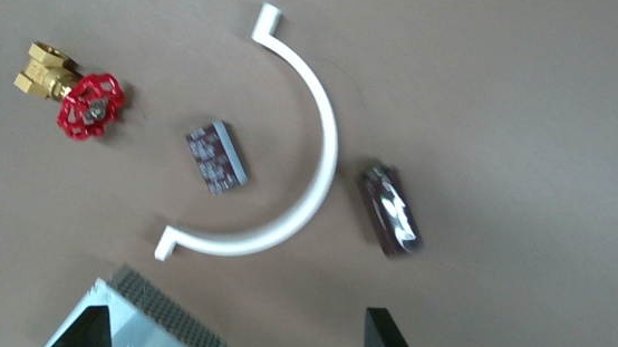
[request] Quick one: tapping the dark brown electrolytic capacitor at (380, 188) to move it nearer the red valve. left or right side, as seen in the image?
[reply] right
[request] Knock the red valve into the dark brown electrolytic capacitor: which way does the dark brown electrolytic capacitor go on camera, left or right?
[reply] right
